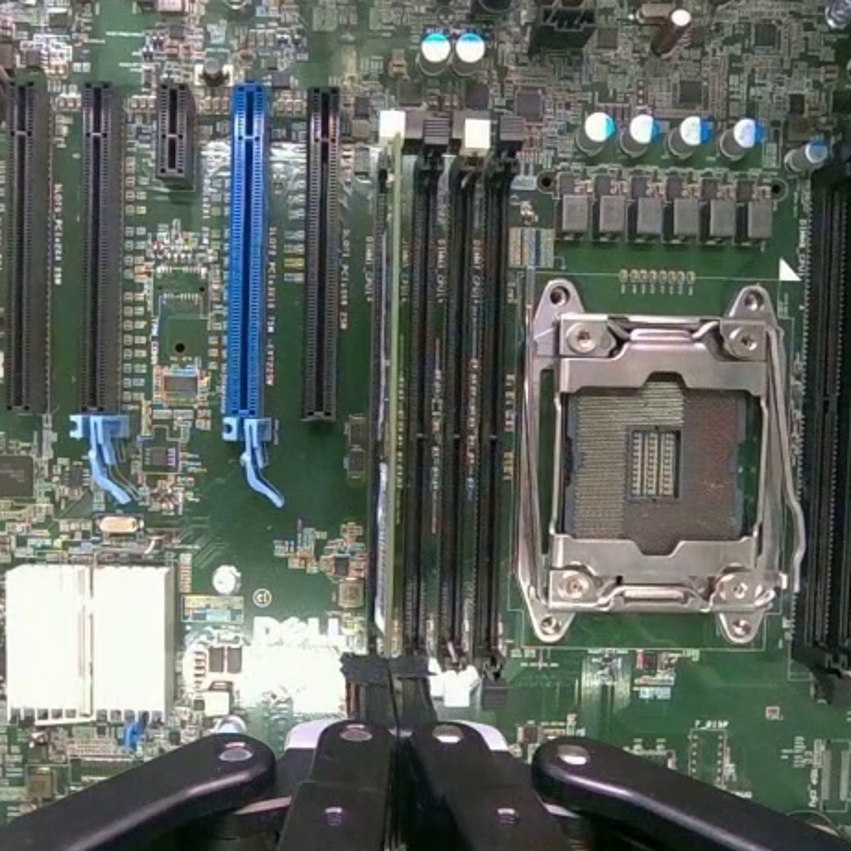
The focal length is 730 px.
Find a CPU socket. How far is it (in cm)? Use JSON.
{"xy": [659, 506], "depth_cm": 20.6}
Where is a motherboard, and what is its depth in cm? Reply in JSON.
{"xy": [482, 342], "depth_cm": 20.5}
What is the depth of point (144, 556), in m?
0.207
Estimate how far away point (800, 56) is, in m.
0.205
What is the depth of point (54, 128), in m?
0.203
